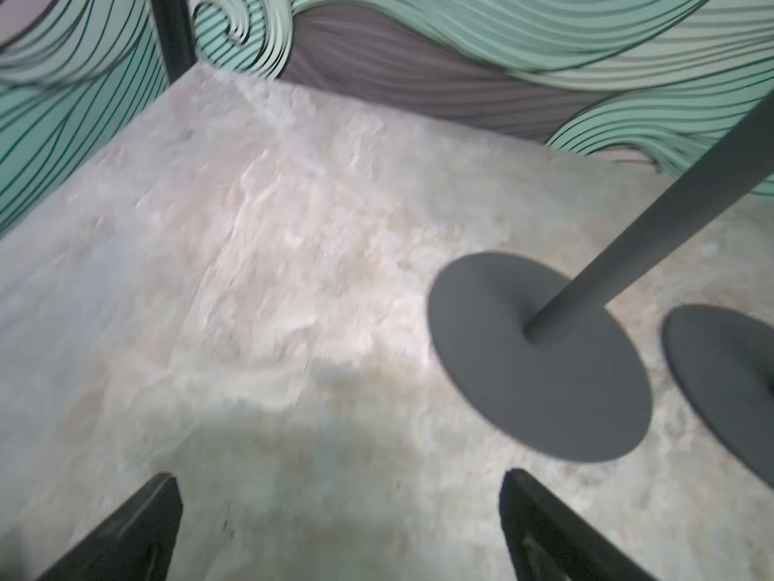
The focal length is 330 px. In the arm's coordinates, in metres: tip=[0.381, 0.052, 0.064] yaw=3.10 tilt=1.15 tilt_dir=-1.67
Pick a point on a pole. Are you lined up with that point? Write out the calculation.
Pole: at (650, 240)
Going straight down, the gripper lands at: (322, 513)
Gap right in the picture: about 0.131 m
Gap up in the picture: about 0.085 m
Picture right, in the arm's axes = (cos(yaw), sin(yaw)) = (cos(3.10), sin(3.10)) = (-0.999, 0.042)
Picture up, in the arm's axes = (-sin(yaw), cos(yaw)) = (-0.042, -0.999)
Move = gap right * picture right + gap up * picture up = 0.131 * (-0.999, 0.042) + 0.085 * (-0.042, -0.999) = (-0.134, -0.079) m
Goal = tip + move = (0.381, 0.052) + (-0.134, -0.079) = (0.247, -0.027) m
Length of the move = sqrt((-0.134)^2 + (-0.079)^2) = 0.156 m
Lined up (within 0.02 m)? 0.156 >= 0.02, so no
